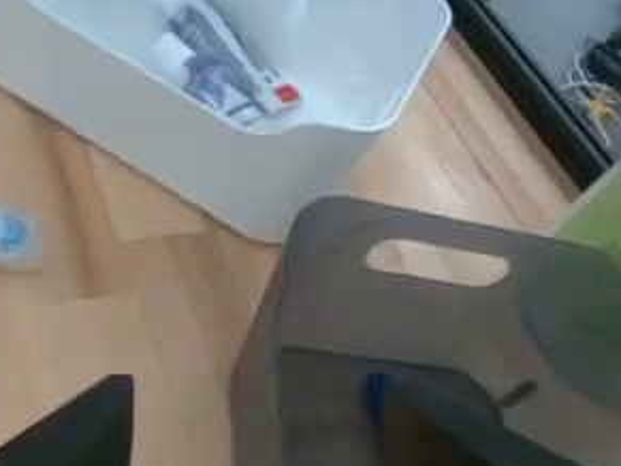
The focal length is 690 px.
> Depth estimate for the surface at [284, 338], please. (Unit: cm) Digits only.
28.1
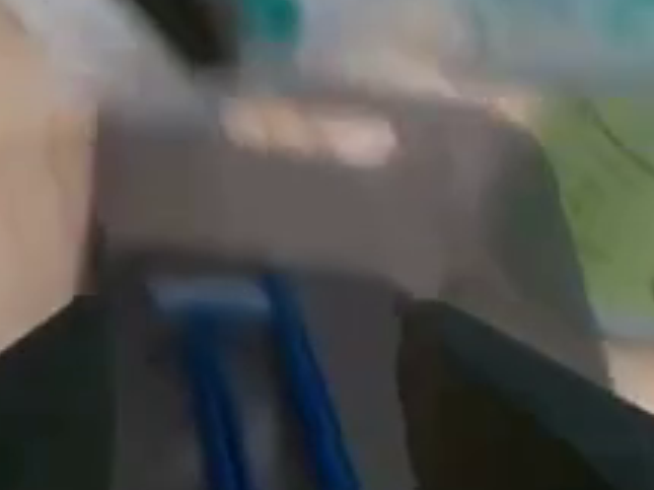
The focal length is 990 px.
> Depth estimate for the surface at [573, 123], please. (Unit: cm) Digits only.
35.2
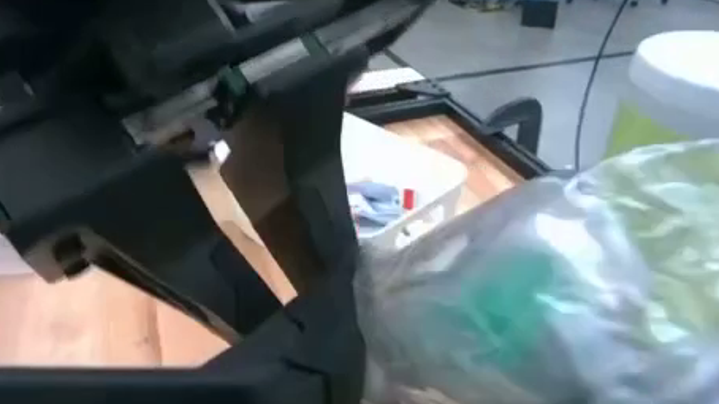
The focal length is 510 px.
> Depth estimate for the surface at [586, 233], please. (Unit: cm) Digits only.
7.3
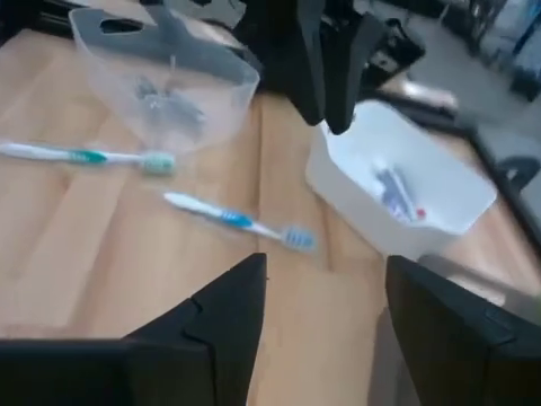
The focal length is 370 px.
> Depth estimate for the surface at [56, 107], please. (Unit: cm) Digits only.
43.1
